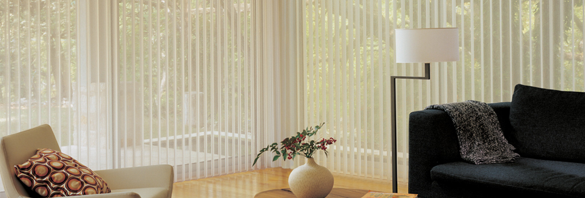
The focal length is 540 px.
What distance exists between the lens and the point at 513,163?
3.17m

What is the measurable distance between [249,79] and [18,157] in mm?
2942

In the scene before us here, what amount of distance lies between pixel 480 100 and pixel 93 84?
9.75ft

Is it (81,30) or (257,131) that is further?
(257,131)

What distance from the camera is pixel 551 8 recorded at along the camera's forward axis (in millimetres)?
3949

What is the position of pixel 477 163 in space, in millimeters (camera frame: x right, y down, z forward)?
(1086, 379, 3229)

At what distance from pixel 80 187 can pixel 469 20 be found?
3147mm

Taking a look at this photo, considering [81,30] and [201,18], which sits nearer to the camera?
[81,30]

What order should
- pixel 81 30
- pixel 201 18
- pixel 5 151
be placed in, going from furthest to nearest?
pixel 201 18 → pixel 81 30 → pixel 5 151

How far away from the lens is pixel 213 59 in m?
4.89

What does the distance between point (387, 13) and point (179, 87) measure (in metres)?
1.88

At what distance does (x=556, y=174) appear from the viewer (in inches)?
113

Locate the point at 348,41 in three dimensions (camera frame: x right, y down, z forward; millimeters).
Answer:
(500, -519, 4933)

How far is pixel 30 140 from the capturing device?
2.65 meters

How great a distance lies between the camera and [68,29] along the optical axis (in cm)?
388

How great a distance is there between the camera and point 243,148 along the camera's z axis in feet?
17.2

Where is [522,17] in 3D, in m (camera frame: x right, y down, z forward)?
(1.69, -0.60, 4.08)

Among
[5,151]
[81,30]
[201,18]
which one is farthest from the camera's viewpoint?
[201,18]

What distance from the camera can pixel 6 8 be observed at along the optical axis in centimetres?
355

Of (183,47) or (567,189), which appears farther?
(183,47)

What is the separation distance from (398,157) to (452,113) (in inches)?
54.6

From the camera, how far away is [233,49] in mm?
5044

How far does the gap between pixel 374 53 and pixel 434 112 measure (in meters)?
1.48
